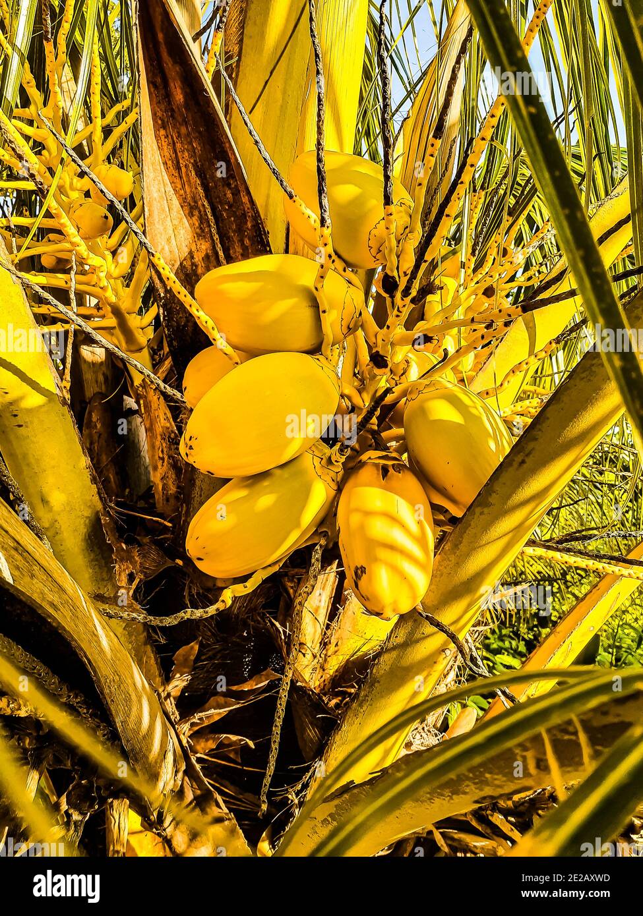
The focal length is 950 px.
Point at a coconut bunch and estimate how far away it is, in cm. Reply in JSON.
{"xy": [335, 399], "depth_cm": 117.8}
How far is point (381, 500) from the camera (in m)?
1.163
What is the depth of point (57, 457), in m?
1.214
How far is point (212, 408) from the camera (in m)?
1.118
